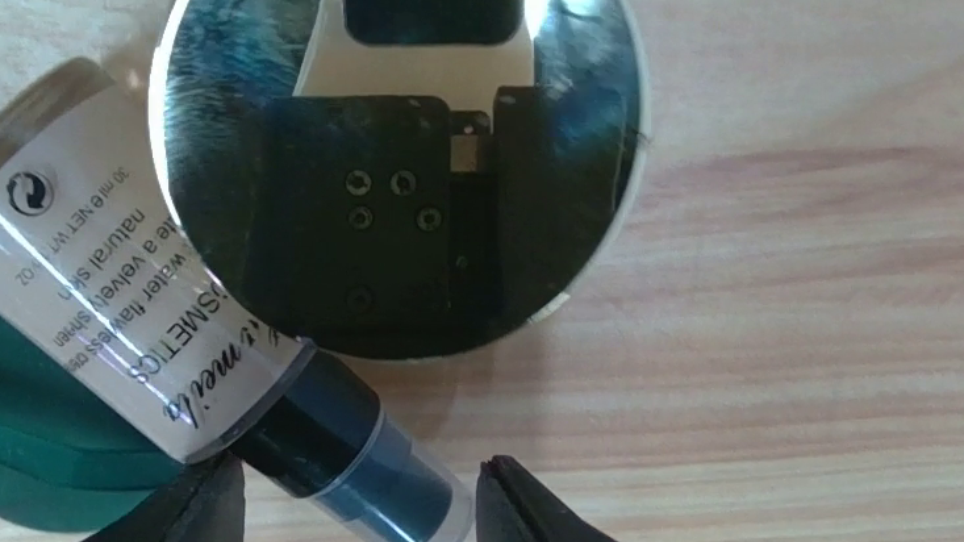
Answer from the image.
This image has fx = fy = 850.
A robot computes the horizontal offset from the mirrored compact at pixel (397, 123) to the foundation tube at pixel (130, 309) in image pixels, with x increasing rightward. Is that offset negative or positive?
negative

A guess about which side of the foundation tube at pixel (130, 309) the mirrored compact at pixel (397, 123) is on turned out incorrect. Which side was guessed, right or left?
left

